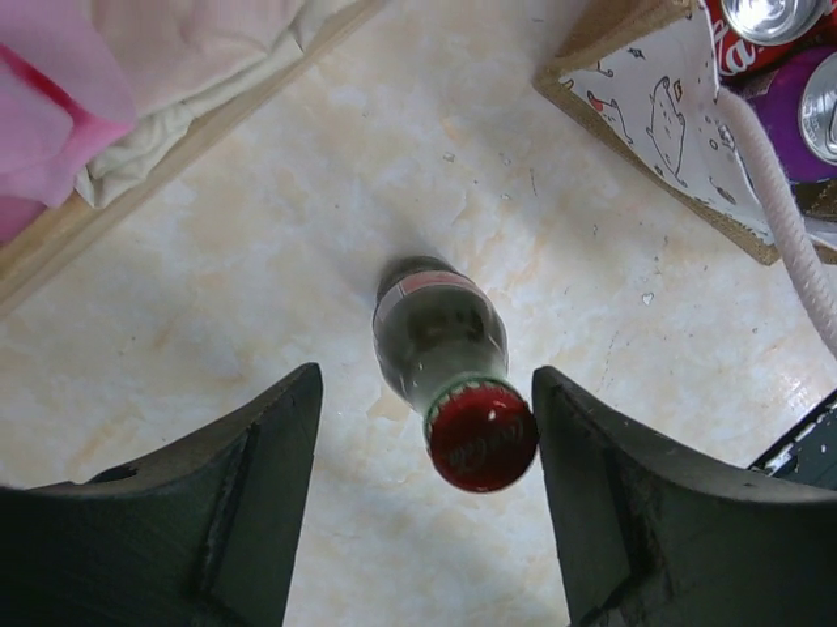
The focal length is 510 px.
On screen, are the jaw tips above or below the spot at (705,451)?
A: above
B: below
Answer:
A
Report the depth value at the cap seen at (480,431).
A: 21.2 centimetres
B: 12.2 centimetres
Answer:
B
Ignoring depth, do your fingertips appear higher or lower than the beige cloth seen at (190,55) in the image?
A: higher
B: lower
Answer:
B
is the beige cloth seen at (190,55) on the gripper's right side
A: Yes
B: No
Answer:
B
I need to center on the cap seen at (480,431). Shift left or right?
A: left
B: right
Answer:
B
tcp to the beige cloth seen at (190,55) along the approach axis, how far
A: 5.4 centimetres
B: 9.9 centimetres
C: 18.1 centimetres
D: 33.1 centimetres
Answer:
C
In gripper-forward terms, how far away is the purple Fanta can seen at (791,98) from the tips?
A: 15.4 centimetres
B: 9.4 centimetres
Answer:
A
